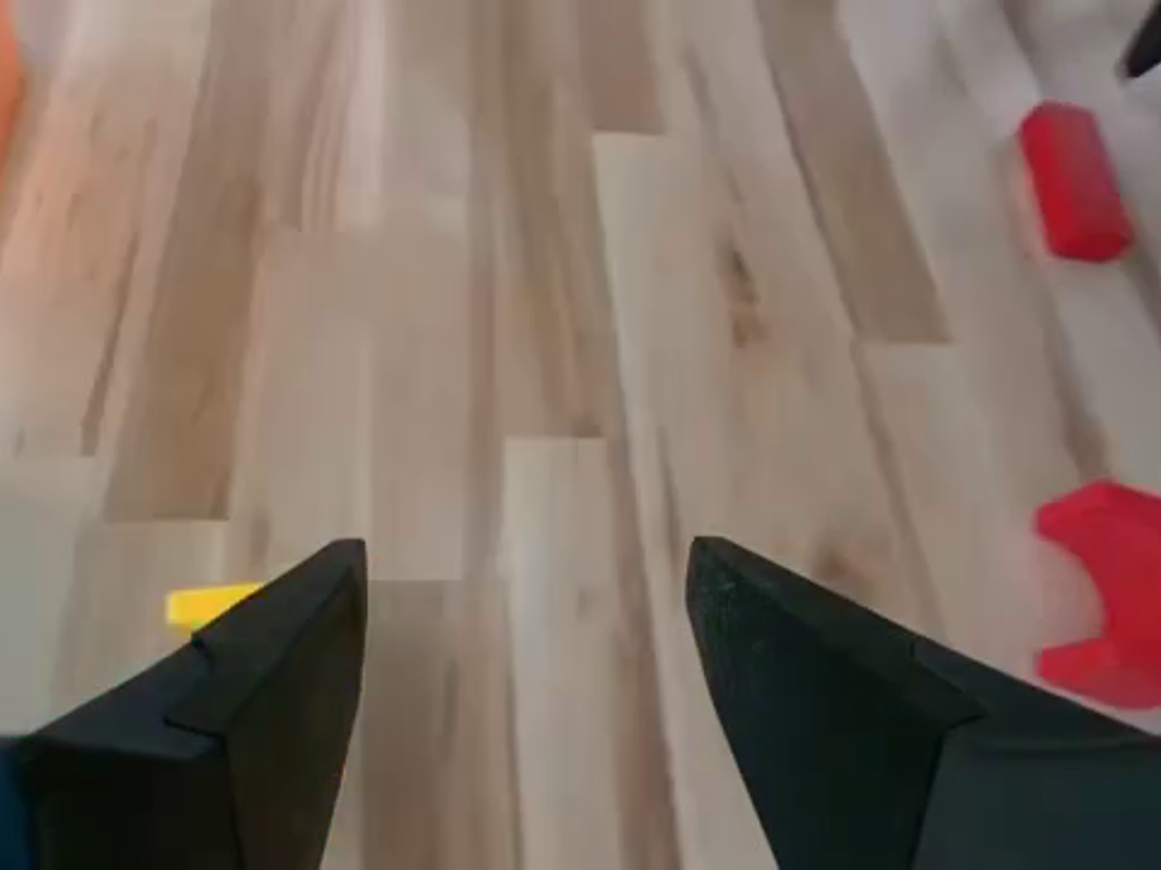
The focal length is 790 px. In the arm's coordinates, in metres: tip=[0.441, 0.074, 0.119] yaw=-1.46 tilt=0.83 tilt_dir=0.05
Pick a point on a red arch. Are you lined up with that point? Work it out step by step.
Red arch: pixel (1121, 593)
Going straight down, the gripper lands at: (475, 718)
Gap right in the picture ≈ 0.202 m
Gap up in the picture ≈ 0.037 m
Picture right, in the arm's axes = (cos(yaw), sin(yaw)) = (cos(-1.46), sin(-1.46)) = (0.111, -0.994)
Picture up, in the arm's axes = (-sin(yaw), cos(yaw)) = (0.994, 0.111)
Move = gap right * picture right + gap up * picture up = 0.202 * (0.111, -0.994) + 0.037 * (0.994, 0.111) = (0.059, -0.197) m
Target = tip + move = (0.441, 0.074) + (0.059, -0.197) = (0.500, -0.123) m
Distance to move = sqrt(0.059^2 + (-0.197)^2) = 0.206 m
Lined up (within 0.02 m)? 0.206 >= 0.02, so no
